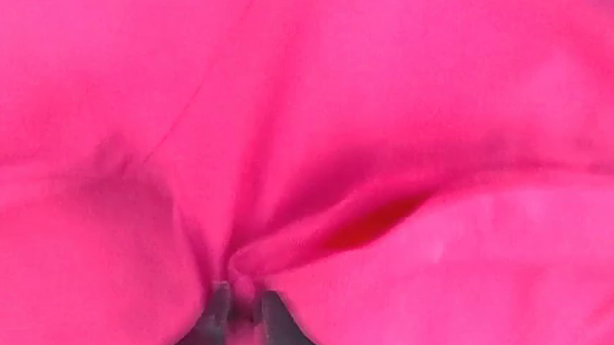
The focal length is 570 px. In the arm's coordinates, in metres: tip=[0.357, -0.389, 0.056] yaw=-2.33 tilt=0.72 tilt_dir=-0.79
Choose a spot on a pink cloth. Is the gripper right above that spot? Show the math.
Pink cloth: pixel (417, 109)
Where the gripper would land: (245, 275)
Gap right in the picture ≈ 0.052 m
Gap up in the picture ≈ 0.051 m
Picture right, in the arm's axes = (cos(yaw), sin(yaw)) = (cos(-2.33), sin(-2.33)) = (-0.688, -0.725)
Picture up, in the arm's axes = (-sin(yaw), cos(yaw)) = (0.725, -0.688)
Move = gap right × picture right + gap up × picture up = 0.052 × (-0.688, -0.725) + 0.051 × (0.725, -0.688) = (0.001, -0.073) m
Goal = tip + move = (0.357, -0.389) + (0.001, -0.073) = (0.358, -0.462) m
Distance to move = √(0.001² + (-0.073)²) = 0.073 m
Lined up (within 0.02 m)? 0.073 ≥ 0.02, so no
